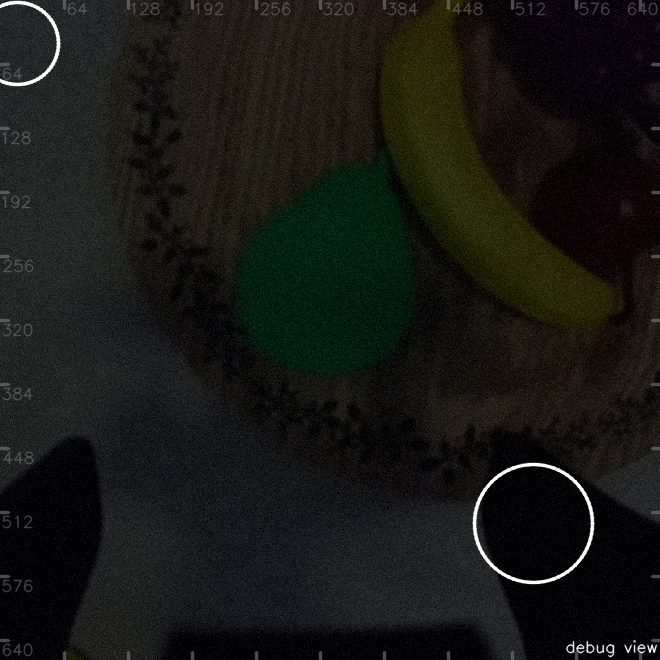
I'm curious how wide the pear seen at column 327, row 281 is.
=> Something like 7 centimeters.
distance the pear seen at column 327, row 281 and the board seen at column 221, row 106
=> The distance is about 10 centimeters.
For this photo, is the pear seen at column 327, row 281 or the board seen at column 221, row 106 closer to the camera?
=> It's the pear.
